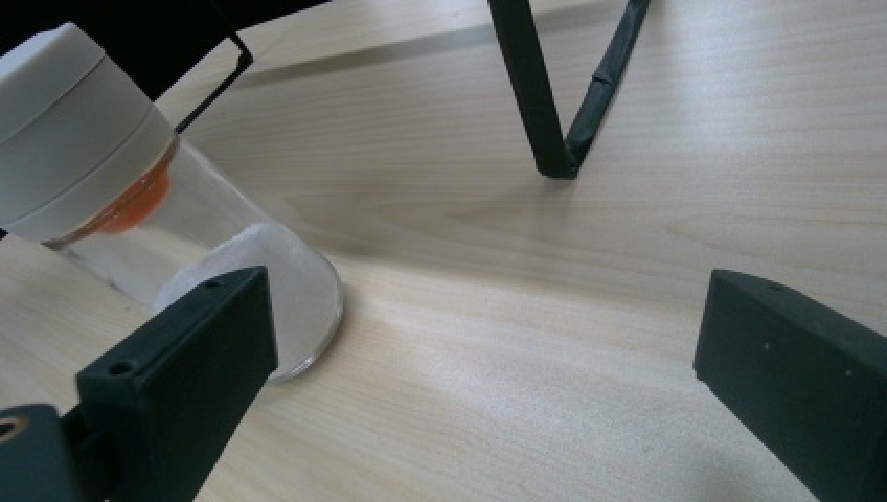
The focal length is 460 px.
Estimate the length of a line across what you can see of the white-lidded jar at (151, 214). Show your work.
Physical size ≈ 5.0 cm
Opposite edges: (96, 274), (205, 158)
Size in the image = √((205 - 96)² + (274 - 158)²) = 159 px
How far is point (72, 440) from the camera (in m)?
0.055
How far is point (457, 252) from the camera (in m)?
0.208
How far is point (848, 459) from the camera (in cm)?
6.3
